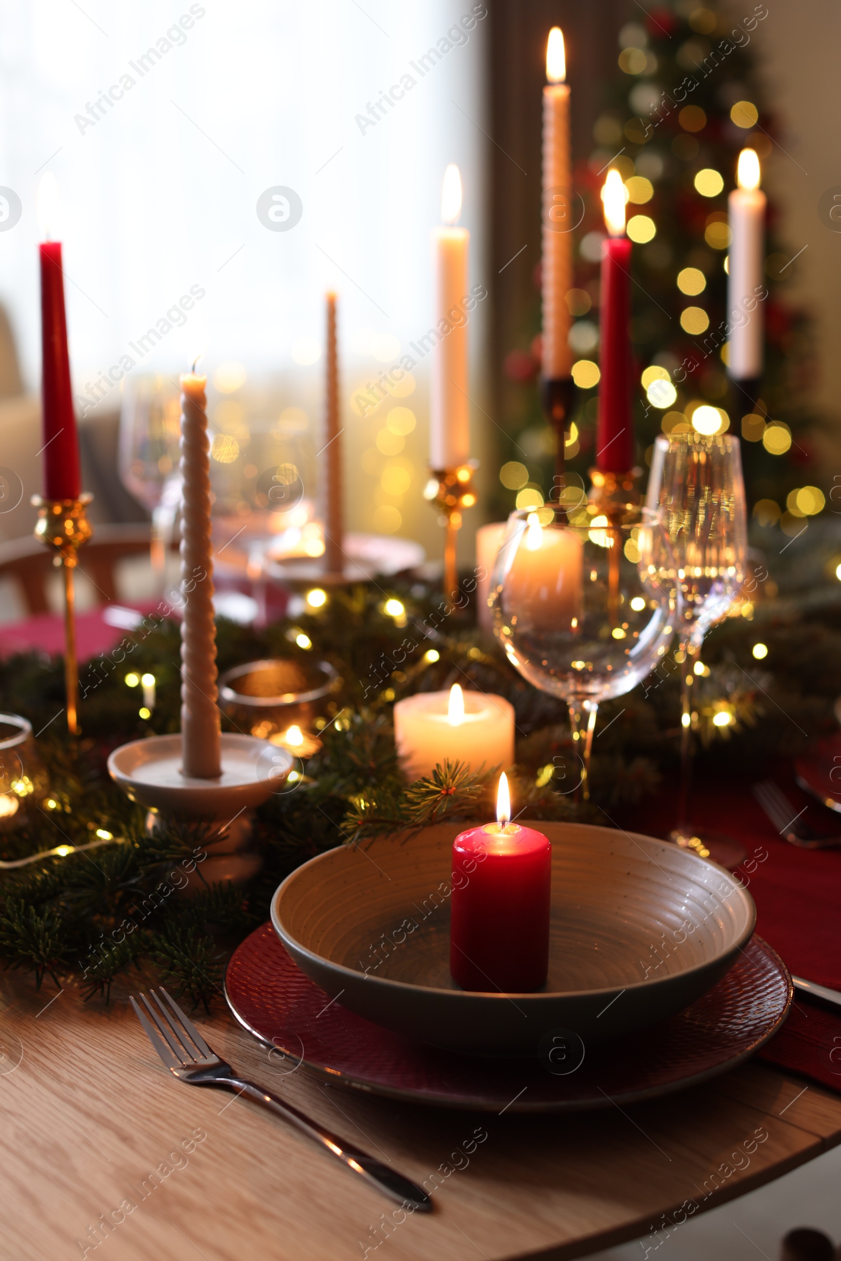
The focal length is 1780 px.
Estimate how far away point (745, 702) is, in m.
1.171
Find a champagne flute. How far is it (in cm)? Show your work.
Location: (697, 574)
Endpoints: (697, 434), (701, 854)
Size in pixels = sqrt((701 - 697)**2 + (854 - 434)**2) = 420 px
Physical size ~ 25.0 cm
Depth = focal length * physical size / size in pixels = 1780 * 25.0 / 420 = 106.0 cm
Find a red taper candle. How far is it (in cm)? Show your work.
Location: (57, 370)
Endpoints: (47, 173), (62, 498)
Size in pixels = sqrt((62 - 47)**2 + (498 - 173)**2) = 325 px
Physical size ~ 20.0 cm
Depth = focal length * physical size / size in pixels = 1780 * 20.0 / 325 = 109.5 cm
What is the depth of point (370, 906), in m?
0.918
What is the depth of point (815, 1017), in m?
0.883
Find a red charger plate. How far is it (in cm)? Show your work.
Location: (502, 1081)
Endpoints: (235, 1015), (759, 1045)
Size in pixels = sqrt((759 - 235)**2 + (1045 - 1015)**2) = 525 px
Physical size ~ 24.6 cm
Depth = focal length * physical size / size in pixels = 1780 * 24.6 / 525 = 83.4 cm
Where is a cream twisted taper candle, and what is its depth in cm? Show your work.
Location: (200, 595)
Endpoints: (192, 372), (203, 777)
Size in pixels = sqrt((203 - 192)**2 + (777 - 372)**2) = 405 px
Physical size ~ 21.7 cm
Depth = focal length * physical size / size in pixels = 1780 * 21.7 / 405 = 95.4 cm
